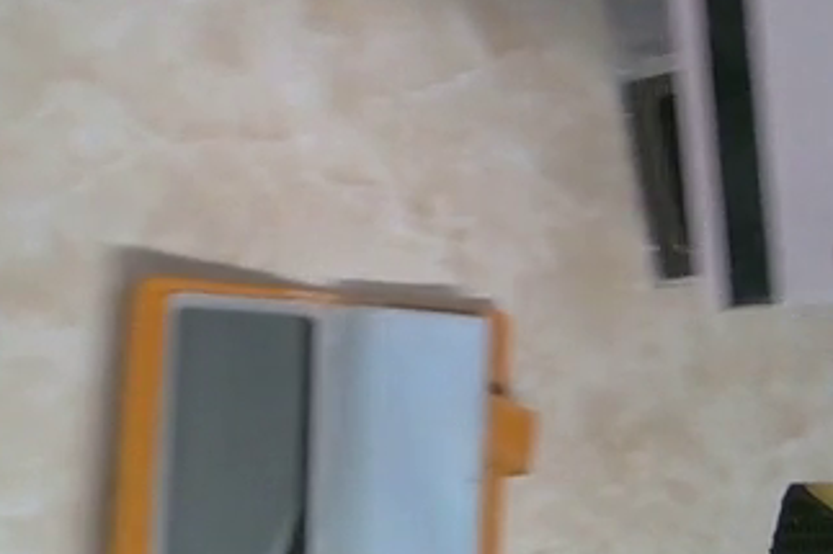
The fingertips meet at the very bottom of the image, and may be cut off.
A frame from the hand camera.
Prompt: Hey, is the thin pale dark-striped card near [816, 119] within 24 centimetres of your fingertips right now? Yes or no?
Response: Yes

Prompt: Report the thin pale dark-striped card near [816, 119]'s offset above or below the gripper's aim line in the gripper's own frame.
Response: Down 2.7 centimetres

